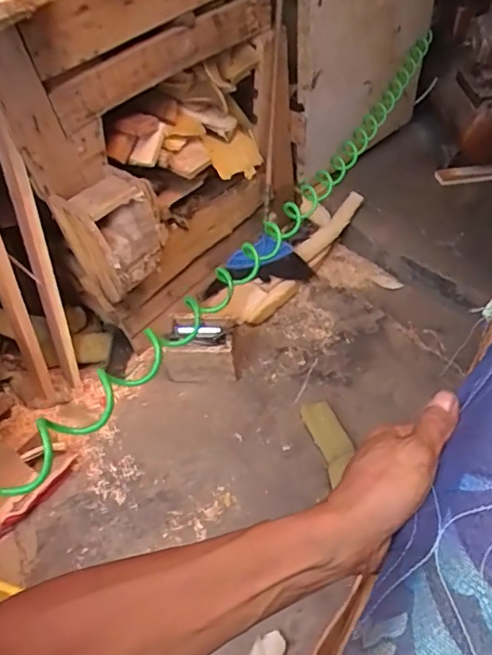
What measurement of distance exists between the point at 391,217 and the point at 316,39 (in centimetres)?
62.5

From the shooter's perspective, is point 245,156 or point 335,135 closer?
point 245,156

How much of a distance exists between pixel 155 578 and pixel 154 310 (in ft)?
4.329

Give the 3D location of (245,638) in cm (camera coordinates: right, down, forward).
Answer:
(0.1, 67.5, 118.2)

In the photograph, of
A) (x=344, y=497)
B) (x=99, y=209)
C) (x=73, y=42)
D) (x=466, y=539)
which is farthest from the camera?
(x=99, y=209)

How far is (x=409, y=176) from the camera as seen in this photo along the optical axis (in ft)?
6.502

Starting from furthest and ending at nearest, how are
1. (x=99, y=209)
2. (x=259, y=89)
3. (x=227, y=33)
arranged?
(x=259, y=89) → (x=227, y=33) → (x=99, y=209)

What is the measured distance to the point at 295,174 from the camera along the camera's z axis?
6.166 ft

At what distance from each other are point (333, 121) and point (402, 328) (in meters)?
0.713

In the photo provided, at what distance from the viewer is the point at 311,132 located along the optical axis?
1785 mm

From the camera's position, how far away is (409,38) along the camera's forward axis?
1757 millimetres

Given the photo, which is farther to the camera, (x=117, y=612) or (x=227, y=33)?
(x=227, y=33)

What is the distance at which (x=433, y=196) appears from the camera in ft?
6.392

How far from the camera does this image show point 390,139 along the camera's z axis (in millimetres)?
2073

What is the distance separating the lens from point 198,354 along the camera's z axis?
1.506 meters

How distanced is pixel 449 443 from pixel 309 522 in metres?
0.110

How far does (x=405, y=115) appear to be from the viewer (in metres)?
2.105

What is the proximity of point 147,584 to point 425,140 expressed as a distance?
2.076 m

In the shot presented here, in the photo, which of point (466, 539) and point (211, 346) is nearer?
point (466, 539)

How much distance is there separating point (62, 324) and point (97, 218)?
50.0 cm

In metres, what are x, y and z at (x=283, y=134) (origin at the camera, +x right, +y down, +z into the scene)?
(0.122, -0.615, 1.758)

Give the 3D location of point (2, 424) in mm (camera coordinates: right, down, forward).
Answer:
(-643, 260, 1504)

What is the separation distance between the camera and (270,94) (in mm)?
1648
